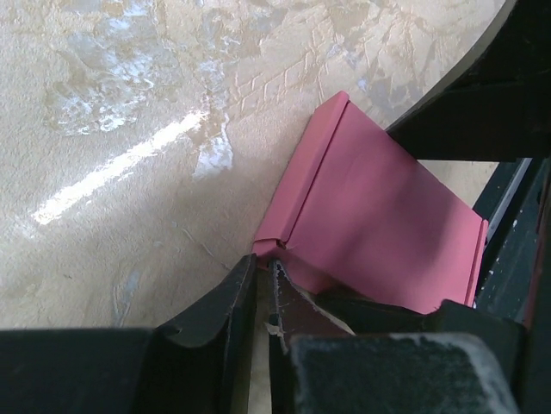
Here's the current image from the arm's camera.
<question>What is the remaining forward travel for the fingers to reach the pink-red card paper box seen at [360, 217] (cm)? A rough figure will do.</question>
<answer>around 2 centimetres</answer>
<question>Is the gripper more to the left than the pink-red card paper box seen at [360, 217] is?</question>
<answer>yes</answer>
